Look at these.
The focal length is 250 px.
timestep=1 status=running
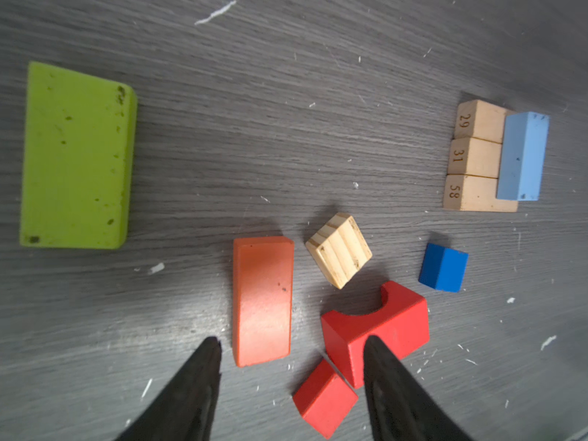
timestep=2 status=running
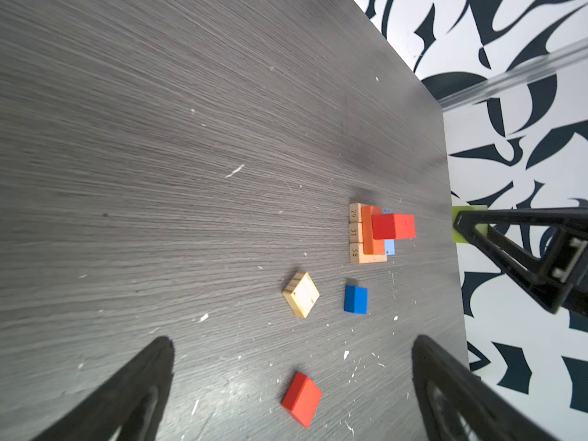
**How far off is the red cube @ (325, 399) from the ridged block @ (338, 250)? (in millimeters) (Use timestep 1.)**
86 mm

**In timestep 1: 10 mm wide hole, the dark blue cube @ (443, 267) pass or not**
no

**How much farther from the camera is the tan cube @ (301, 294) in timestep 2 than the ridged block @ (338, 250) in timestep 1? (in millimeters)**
101 mm

